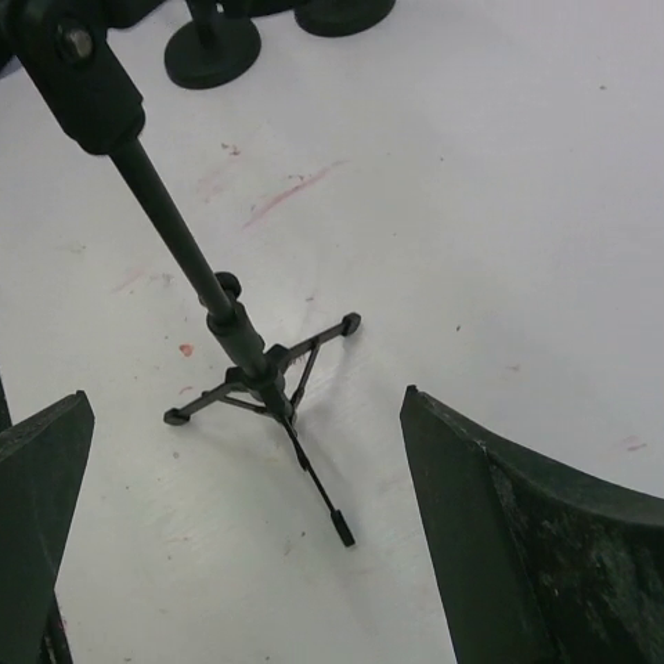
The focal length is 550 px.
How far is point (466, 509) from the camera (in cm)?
10.2
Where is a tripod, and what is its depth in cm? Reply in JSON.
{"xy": [57, 35], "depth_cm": 12.5}
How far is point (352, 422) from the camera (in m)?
0.385
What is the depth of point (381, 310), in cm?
41.9
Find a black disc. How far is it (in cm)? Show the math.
Position in the image: (195, 65)
Endpoints: (165, 64), (260, 40)
Apparent size = √((260 − 165)² + (64 − 40)²) = 98 px
Actual size ≈ 10.7 cm
Depth = focal length × actual size ÷ apparent size = 550 × 10.7 ÷ 98 = 60.1 cm
